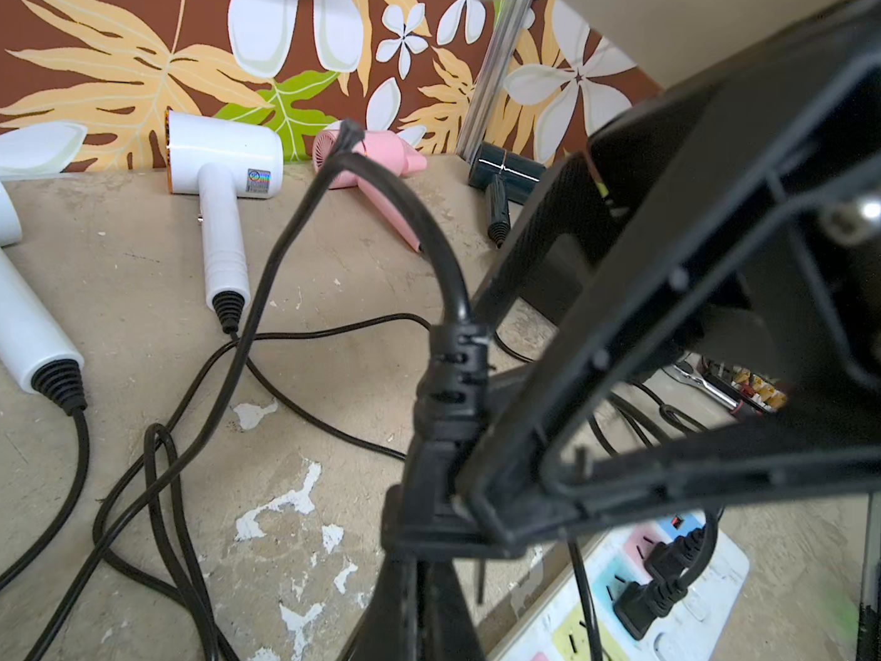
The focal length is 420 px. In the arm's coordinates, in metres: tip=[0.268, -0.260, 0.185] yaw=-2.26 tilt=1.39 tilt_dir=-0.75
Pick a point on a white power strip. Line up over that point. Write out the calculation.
White power strip: pixel (540, 658)
Going straight down, the gripper lands at: (421, 549)
Offset right in the picture ≈ 0.107 m
Offset up in the picture ≈ 0.025 m (measured parallel to the ground, though from here the point appears below the landing spot)
Picture right, in the arm's axes = (cos(yaw), sin(yaw)) = (cos(-2.26), sin(-2.26)) = (-0.636, -0.772)
Picture up, in the arm's axes = (-sin(yaw), cos(yaw)) = (0.772, -0.636)
Move = offset right × picture right + offset up × picture up = 0.107 × (-0.636, -0.772) + 0.025 × (0.772, -0.636) = (-0.049, -0.099) m
Target = tip + move = (0.268, -0.260) + (-0.049, -0.099) = (0.219, -0.359) m
Length of the move = √((-0.049)² + (-0.099)²) = 0.110 m
Lined up already (within 0.02 m)? 0.110 ≥ 0.02, so no
